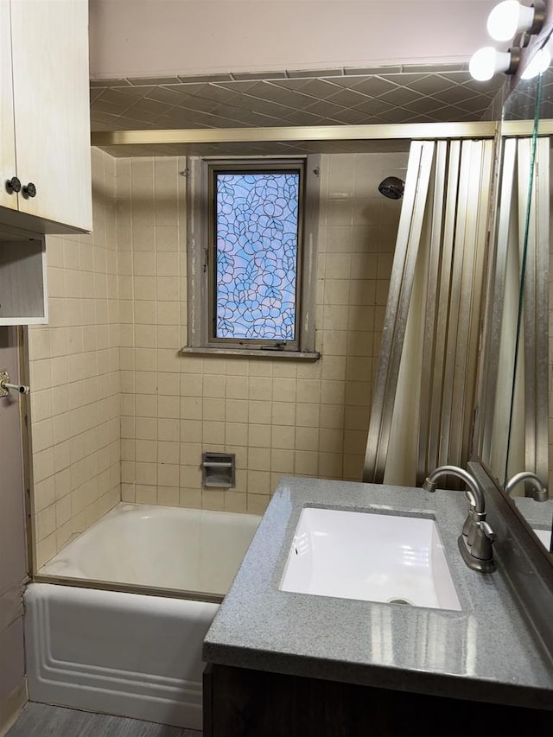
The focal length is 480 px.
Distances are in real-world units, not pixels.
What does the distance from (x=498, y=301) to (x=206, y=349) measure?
143 centimetres

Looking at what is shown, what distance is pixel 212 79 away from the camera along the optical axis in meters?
1.63

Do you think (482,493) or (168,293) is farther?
(168,293)

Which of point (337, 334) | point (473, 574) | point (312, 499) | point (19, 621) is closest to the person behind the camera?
point (473, 574)

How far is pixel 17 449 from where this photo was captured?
176 centimetres

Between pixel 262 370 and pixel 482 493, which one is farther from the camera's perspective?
pixel 262 370

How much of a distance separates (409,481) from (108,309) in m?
1.65

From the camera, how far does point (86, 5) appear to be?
1273 millimetres

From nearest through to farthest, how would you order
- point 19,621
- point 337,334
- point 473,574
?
point 473,574
point 19,621
point 337,334

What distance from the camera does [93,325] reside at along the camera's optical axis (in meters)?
2.27

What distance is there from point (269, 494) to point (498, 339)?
4.80 ft

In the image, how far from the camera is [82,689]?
1.76 m

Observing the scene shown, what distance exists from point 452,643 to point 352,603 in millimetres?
187

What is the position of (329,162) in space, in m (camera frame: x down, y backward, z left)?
(-0.97, -2.25, -0.25)

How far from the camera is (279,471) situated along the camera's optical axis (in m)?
2.44

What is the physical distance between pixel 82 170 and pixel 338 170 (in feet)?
4.35

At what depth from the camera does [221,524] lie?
7.95ft

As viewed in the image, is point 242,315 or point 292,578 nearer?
point 292,578

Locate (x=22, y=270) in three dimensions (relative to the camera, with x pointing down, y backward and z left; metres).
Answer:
(-0.29, -1.43, 0.76)

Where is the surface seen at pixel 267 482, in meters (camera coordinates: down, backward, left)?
(0.59, -2.46, 0.05)

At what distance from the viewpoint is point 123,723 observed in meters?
1.70

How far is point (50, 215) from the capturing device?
1.16 m

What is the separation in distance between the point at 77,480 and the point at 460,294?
5.83 ft
